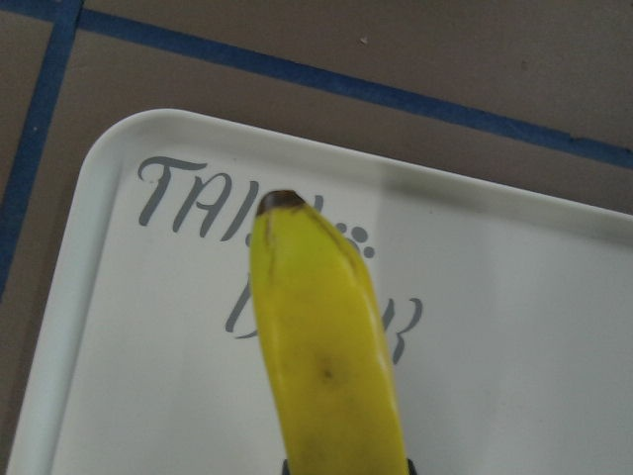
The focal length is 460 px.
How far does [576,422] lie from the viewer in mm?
202

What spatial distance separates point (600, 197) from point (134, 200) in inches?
8.30

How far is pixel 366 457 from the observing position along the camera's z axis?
0.115 m

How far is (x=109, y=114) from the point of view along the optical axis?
194 millimetres

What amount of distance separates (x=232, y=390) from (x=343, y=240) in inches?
3.63

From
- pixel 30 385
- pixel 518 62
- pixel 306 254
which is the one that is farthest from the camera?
pixel 518 62

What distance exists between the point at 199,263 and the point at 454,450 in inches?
5.23

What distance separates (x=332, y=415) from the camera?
11.3 cm

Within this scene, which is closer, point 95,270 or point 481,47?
point 95,270

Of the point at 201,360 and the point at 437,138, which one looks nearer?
the point at 201,360

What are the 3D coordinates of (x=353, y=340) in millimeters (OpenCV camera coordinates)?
(9, 26, 118)

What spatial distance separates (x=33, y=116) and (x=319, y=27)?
0.129 metres

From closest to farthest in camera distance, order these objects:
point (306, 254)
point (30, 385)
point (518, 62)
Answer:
point (306, 254) → point (30, 385) → point (518, 62)

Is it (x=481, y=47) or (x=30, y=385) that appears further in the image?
(x=481, y=47)

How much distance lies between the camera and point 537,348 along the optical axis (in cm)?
20.4

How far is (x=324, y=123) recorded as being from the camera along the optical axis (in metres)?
0.204

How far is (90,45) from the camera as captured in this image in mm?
196

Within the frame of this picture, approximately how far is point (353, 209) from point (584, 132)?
119 millimetres

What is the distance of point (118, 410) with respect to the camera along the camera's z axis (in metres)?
0.180

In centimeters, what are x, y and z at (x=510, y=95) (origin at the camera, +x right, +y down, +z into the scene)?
(9.1, -6.8, 21.6)

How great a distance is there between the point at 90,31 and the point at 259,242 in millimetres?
138

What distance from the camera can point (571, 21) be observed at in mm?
224

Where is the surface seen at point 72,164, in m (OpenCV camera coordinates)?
(-0.101, -0.031, 0.190)
